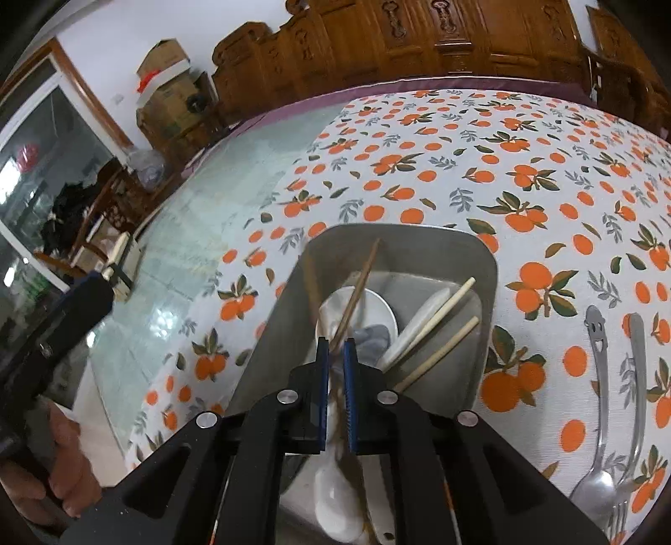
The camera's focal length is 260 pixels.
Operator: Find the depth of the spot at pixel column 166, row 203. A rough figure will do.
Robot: The spot at pixel column 166, row 203 sits about 25 inches away.
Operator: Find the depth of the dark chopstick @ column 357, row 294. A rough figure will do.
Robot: The dark chopstick @ column 357, row 294 sits about 6 inches away.
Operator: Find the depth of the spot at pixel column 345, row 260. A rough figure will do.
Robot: The spot at pixel column 345, row 260 sits about 7 inches away.
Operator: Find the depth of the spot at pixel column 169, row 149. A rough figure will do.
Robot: The spot at pixel column 169, row 149 sits about 50 inches away.
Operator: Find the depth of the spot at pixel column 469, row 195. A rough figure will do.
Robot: The spot at pixel column 469, row 195 sits about 8 inches away.
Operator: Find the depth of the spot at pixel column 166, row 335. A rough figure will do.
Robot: The spot at pixel column 166, row 335 sits about 11 inches away.
